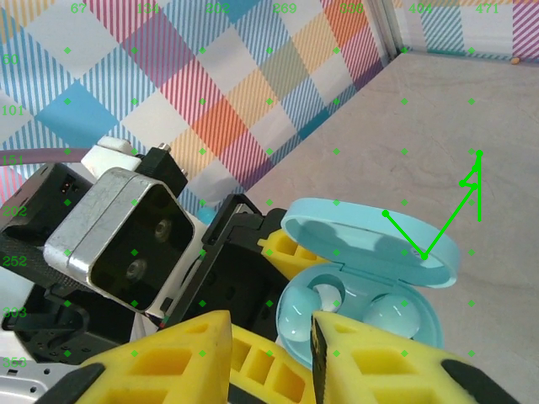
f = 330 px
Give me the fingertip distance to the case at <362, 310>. 4.5 cm.
